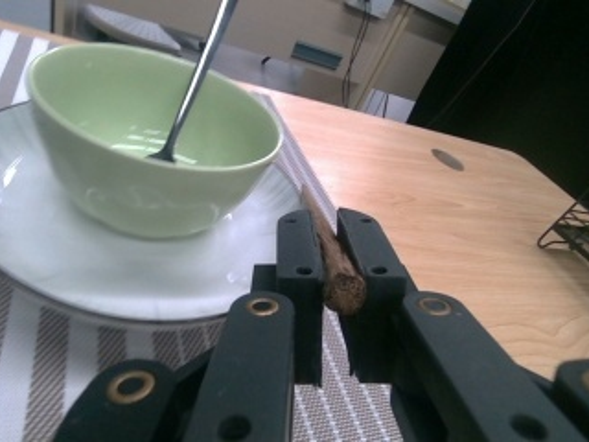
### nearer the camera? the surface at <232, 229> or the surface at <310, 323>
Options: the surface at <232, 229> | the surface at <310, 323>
the surface at <310, 323>

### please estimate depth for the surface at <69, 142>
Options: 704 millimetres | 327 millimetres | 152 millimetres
152 millimetres

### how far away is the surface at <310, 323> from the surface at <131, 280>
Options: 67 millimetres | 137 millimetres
137 millimetres

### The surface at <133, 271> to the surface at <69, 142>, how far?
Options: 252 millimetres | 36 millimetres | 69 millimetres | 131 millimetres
69 millimetres

